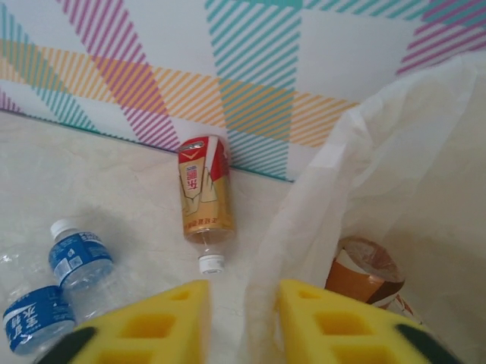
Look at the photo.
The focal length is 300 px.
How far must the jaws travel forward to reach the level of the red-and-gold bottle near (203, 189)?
Approx. 10.6 inches.

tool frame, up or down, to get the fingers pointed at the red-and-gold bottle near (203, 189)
Down.

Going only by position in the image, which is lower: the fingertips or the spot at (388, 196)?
The fingertips.

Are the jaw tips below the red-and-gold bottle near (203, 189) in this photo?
Yes.

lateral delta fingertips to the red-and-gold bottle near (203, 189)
Left by 1.9 inches.

